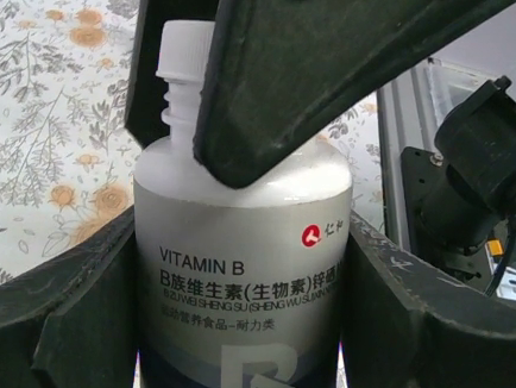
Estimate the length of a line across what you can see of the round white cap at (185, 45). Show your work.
Physical size ≈ 1.1 cm
Edges: (181, 80), (189, 21)
Apparent size = √((189 − 181)² + (80 − 21)²) = 60 px
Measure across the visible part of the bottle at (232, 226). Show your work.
Physical size ≈ 4.5 cm
Edges: (136, 226), (347, 226)
Apparent size = 347 − 136 = 211 px
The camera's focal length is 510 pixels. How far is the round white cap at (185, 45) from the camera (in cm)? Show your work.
Depth = focal length × physical size / apparent size = 510 × 1.1 / 60 = 9.3 cm
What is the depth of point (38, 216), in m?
0.40
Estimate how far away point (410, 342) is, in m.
0.08
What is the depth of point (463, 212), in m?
0.43
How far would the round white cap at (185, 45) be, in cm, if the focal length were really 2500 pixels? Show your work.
Depth = focal length × physical size / apparent size = 2500 × 1.1 / 60 = 45.8 cm
